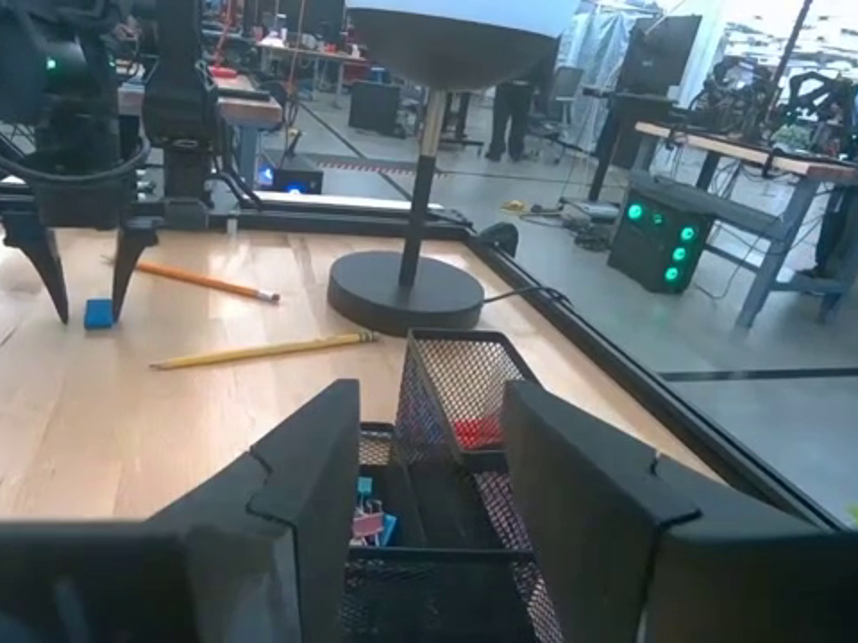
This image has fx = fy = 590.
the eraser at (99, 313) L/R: left
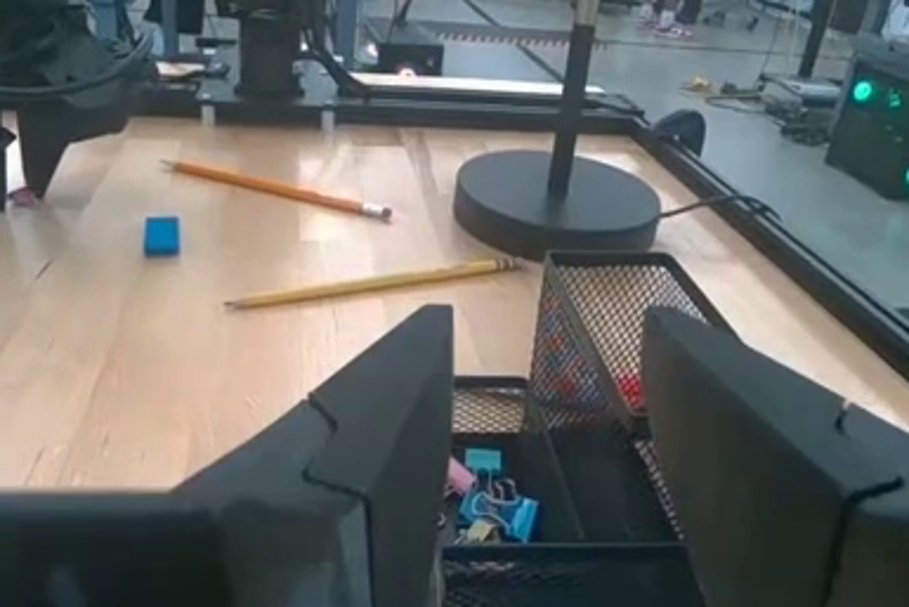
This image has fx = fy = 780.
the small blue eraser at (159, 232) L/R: left
